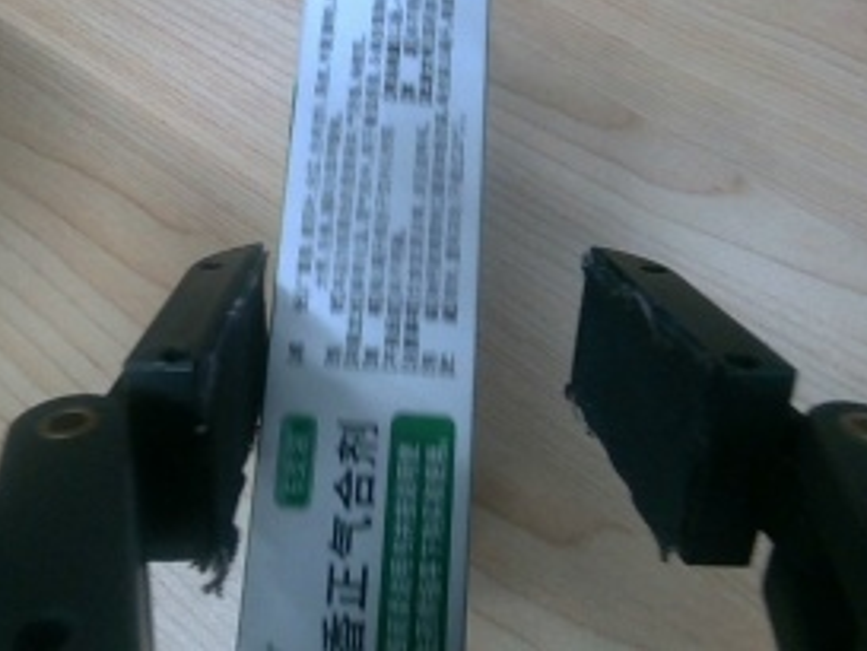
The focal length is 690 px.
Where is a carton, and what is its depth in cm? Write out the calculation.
Pixel: (382, 255)
Edges: (269, 266), (478, 274)
Size in pixels = sqrt((478 - 269)^2 + (274 - 266)^2) = 209 px
Real size: about 2.8 cm
Depth = focal length * real size / size in pixels = 690 * 2.8 / 209 = 9.2 cm
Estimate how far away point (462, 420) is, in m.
0.087
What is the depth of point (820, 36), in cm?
19.5
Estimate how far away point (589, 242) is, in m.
0.185
